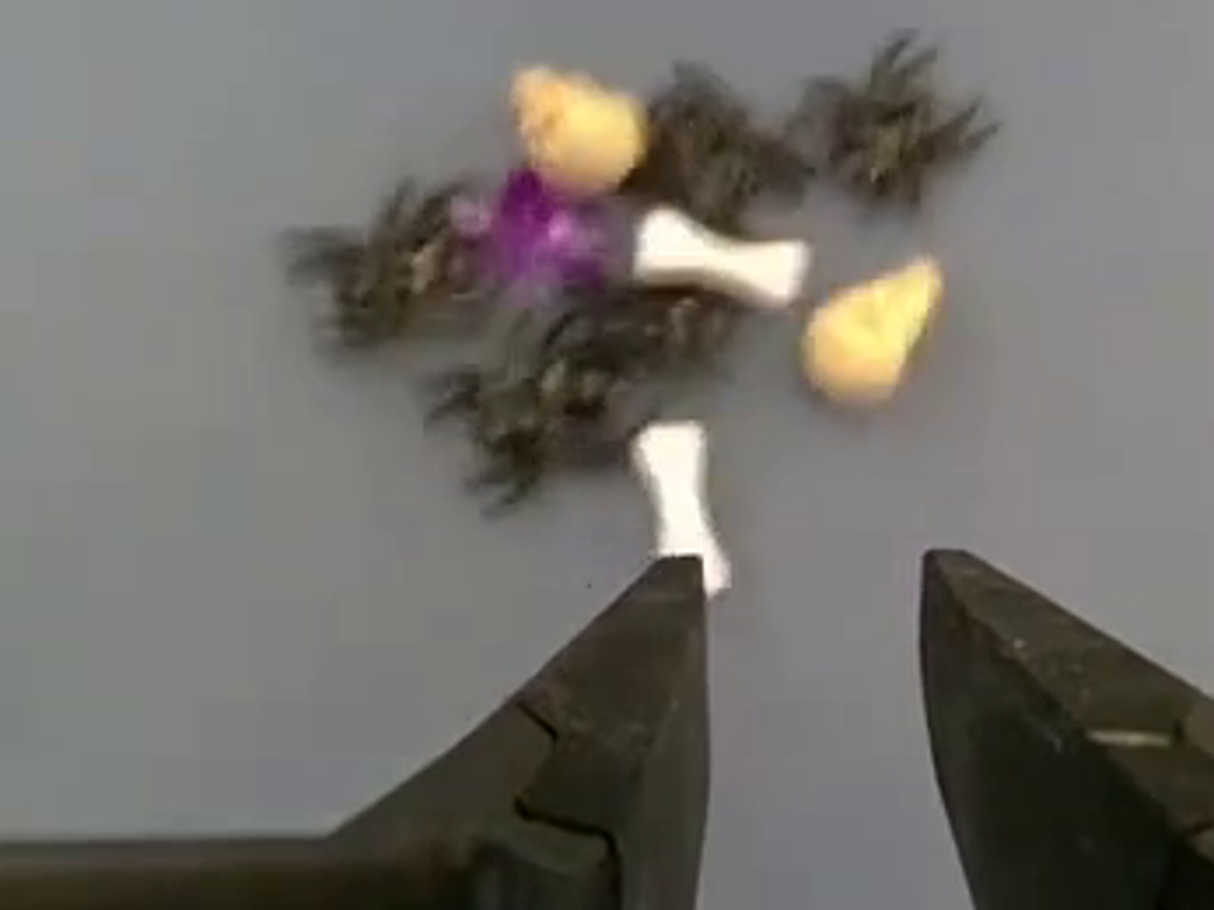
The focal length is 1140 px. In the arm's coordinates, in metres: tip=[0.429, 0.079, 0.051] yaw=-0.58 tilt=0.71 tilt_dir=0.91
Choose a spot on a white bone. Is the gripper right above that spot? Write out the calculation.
White bone: pixel (683, 257)
Where the gripper would land: (755, 692)
Gap right in the image ≈ -0.012 m
Gap up in the image ≈ 0.062 m
Image right, in the arm's axes = (cos(yaw), sin(yaw)) = (cos(-0.58), sin(-0.58)) = (0.836, -0.548)
Image up, in the arm's axes = (-sin(yaw), cos(yaw)) = (0.548, 0.836)
Move = gap right × image right + gap up × image up = -0.012 × (0.836, -0.548) + 0.062 × (0.548, 0.836) = (0.024, 0.058) m
New position = tip + move = (0.429, 0.079) + (0.024, 0.058) = (0.453, 0.137) m
Distance to move = √(0.024² + 0.058²) = 0.063 m
Lined up (within 0.02 m)? 0.063 ≥ 0.02, so no
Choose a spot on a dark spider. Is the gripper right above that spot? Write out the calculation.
Dark spider: pixel (886, 134)
Where the gripper would land: (755, 692)
Gap right in the image ≈ 0.021 m
Gap up in the image ≈ 0.087 m
Image right, in the arm's axes = (cos(yaw), sin(yaw)) = (cos(-0.58), sin(-0.58)) = (0.836, -0.548)
Image up, in the arm's axes = (-sin(yaw), cos(yaw)) = (0.548, 0.836)
Move = gap right × image right + gap up × image up = 0.021 × (0.836, -0.548) + 0.087 × (0.548, 0.836) = (0.065, 0.061) m
New position = tip + move = (0.429, 0.079) + (0.065, 0.061) = (0.494, 0.140) m
Distance to move = √(0.065² + 0.061²) = 0.089 m
Lined up (within 0.02 m)? 0.089 ≥ 0.02, so no
